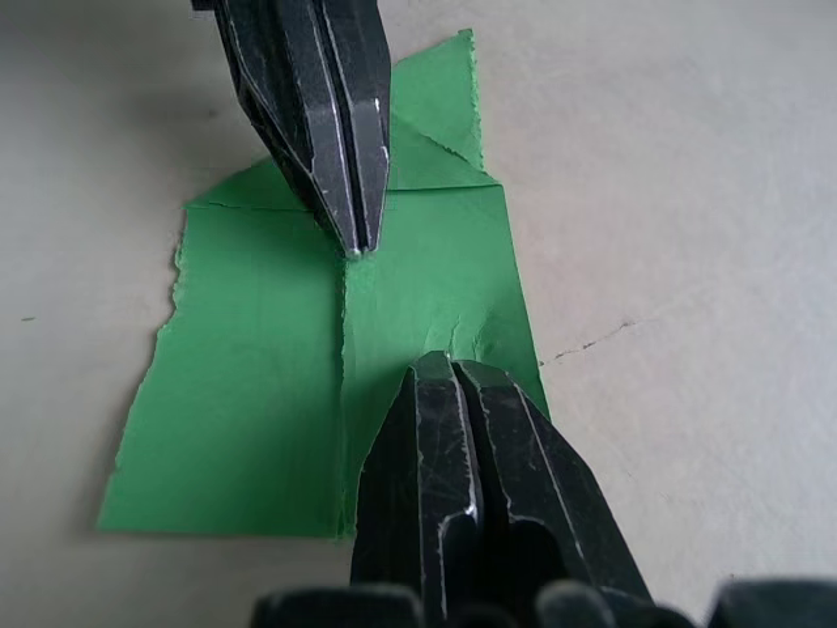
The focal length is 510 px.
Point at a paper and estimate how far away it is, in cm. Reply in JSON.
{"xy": [289, 343], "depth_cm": 10.5}
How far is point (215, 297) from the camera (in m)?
0.109
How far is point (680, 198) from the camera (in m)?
0.128
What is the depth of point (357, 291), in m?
0.112
